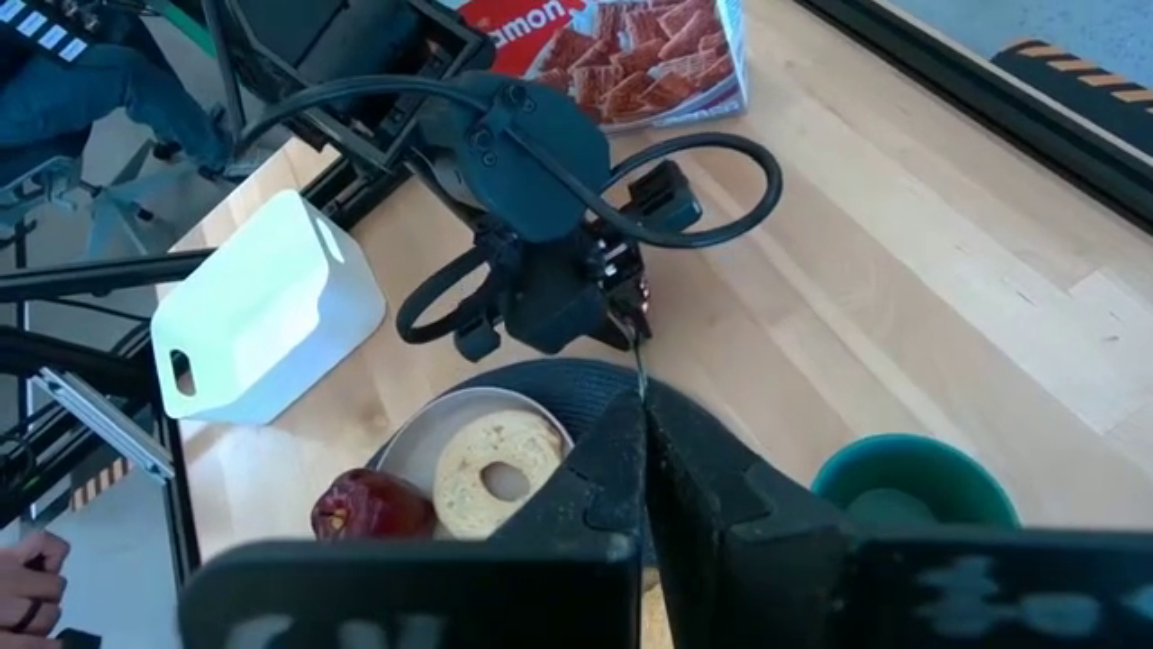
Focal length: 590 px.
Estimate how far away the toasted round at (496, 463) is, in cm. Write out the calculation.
Real size: about 10.2 cm
Opposite edges: (440, 519), (541, 419)
Apparent size = sqrt((541 - 440)^2 + (519 - 419)^2) = 142 px
Distance from the camera = focal length * real size / apparent size = 590 * 10.2 / 142 = 42.4 cm
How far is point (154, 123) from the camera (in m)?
1.89
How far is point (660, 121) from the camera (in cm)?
47.0
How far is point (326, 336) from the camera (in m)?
0.51
